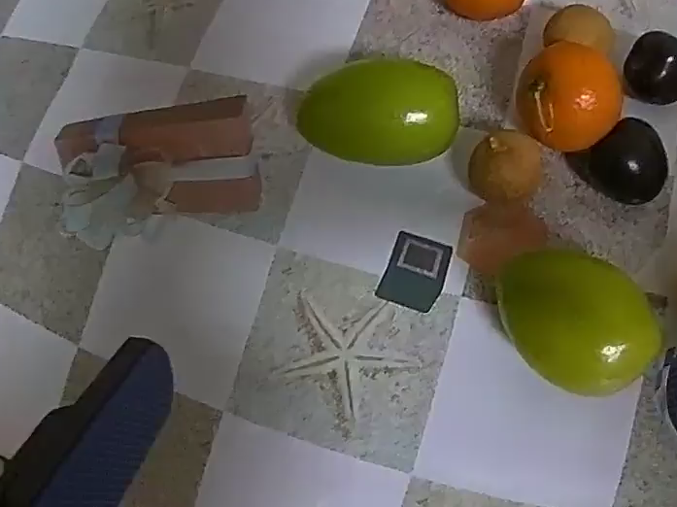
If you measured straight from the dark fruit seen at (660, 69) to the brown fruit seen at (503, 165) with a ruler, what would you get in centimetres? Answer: Approximately 7.1 centimeters.
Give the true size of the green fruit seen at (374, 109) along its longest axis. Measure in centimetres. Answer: About 5.4 centimeters.
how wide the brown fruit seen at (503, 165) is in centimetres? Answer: My estimate is 2.4 centimeters.
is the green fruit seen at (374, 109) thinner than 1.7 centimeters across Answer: no
